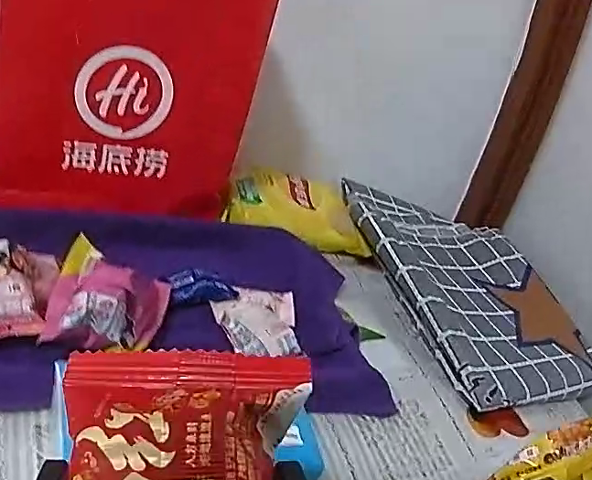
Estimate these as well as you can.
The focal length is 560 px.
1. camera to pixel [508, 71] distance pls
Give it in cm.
77.6
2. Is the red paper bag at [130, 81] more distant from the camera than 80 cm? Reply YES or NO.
NO
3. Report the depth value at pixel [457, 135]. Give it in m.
0.805
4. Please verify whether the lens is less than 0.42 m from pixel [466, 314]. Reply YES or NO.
NO
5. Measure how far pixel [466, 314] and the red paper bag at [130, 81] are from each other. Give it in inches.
16.2
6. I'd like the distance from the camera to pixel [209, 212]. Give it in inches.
21.7
